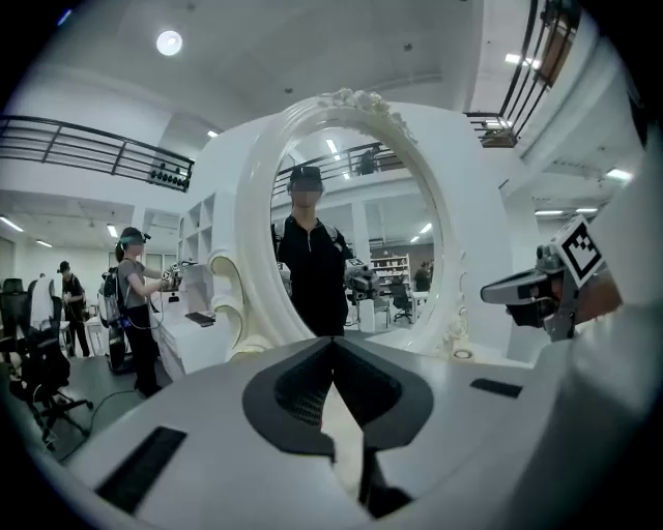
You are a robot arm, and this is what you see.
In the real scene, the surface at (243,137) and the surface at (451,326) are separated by 2421 mm, point to point.
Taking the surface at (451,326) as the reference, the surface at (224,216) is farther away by 787 mm.
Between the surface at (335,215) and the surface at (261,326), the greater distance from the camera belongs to the surface at (335,215).
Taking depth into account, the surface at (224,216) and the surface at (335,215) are 2311 mm apart.
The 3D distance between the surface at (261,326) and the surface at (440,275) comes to 450 mm.
